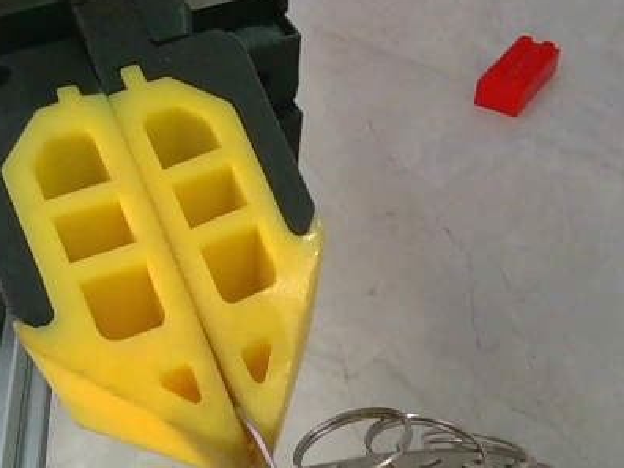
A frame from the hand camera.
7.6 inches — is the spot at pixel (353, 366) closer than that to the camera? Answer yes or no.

No.

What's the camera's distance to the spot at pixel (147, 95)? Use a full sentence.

The spot at pixel (147, 95) has a depth from the camera of 4.0 inches.

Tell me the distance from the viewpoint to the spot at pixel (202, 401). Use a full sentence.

The camera sees the spot at pixel (202, 401) at a depth of 3.5 inches.

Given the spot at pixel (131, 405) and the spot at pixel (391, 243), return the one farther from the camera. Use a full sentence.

Between the spot at pixel (131, 405) and the spot at pixel (391, 243), the object deeper in the scene is the spot at pixel (391, 243).

